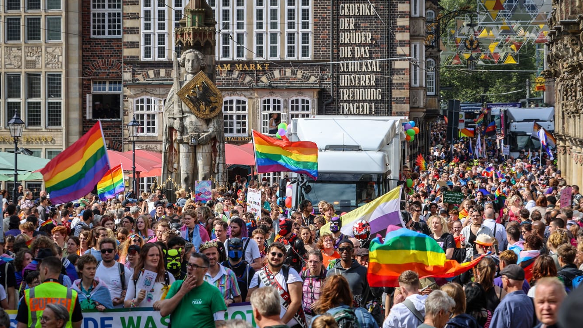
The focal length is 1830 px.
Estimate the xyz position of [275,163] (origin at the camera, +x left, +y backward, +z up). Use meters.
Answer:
(0.33, -38.19, 0.02)

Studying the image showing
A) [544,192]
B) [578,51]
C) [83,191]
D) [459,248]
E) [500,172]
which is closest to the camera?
[459,248]

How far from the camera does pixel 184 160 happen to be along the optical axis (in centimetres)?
5265

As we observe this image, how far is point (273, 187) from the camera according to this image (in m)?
59.4

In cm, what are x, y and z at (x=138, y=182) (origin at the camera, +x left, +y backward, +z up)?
(516, -6165, -61)

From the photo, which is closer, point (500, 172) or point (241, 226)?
point (241, 226)

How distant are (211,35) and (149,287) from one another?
3742 cm

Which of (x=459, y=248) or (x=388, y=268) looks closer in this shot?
(x=388, y=268)

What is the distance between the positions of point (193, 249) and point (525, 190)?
77.9 ft

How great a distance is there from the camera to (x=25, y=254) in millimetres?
17902

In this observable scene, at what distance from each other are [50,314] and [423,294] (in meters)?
4.37

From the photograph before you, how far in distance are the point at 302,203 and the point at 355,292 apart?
15418mm

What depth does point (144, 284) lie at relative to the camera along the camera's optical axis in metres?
16.1

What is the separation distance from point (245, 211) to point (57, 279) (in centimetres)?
2134

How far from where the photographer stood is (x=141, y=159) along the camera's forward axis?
204ft

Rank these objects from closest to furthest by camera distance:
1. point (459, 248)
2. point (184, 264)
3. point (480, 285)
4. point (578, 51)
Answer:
point (480, 285), point (184, 264), point (459, 248), point (578, 51)

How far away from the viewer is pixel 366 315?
1318cm

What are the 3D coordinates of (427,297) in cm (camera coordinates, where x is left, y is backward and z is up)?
(-94, -1255, -92)

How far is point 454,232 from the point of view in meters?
25.3

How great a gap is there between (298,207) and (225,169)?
46.0 feet

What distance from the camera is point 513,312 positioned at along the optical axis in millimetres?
13269

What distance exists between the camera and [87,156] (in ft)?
95.6

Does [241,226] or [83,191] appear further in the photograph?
[83,191]
